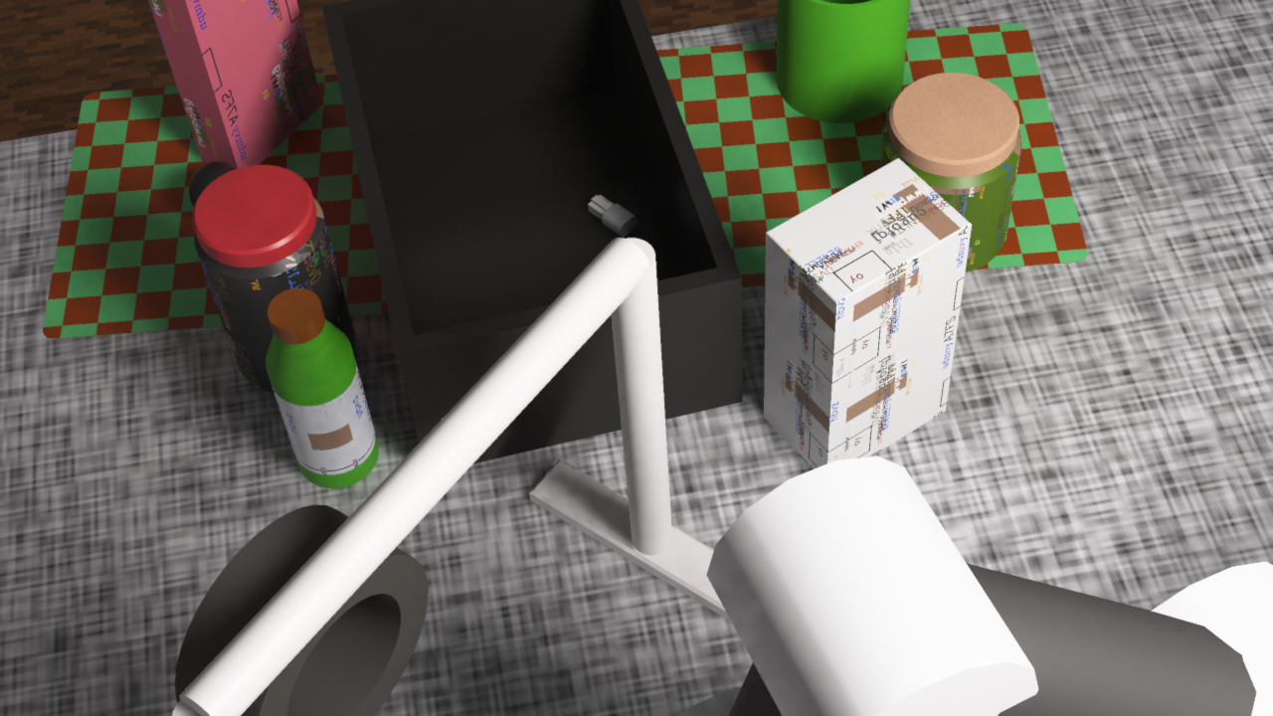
The picture puts the jar at column 960, row 150 at a depth of 1145 millimetres.
From the look of it, the plug at column 613, row 215 is 1250 millimetres from the camera.
The front-to-back separation from the surface at column 287, row 273 back to the surface at column 394, row 180 is 195 millimetres.
When the bottle at column 319, row 392 and the surface at column 204, row 123 are compared by distance to the camera, the closer is the bottle at column 319, row 392.
distance from the surface at column 450, row 200 to the bottle at column 319, row 392 is roughly 253 millimetres
Between the surface at column 115, row 639 and the surface at column 509, row 221, the one closer to the camera is the surface at column 115, row 639.
The 3D distance between the plug at column 613, row 215 and the surface at column 115, row 639 comes to 417 millimetres.
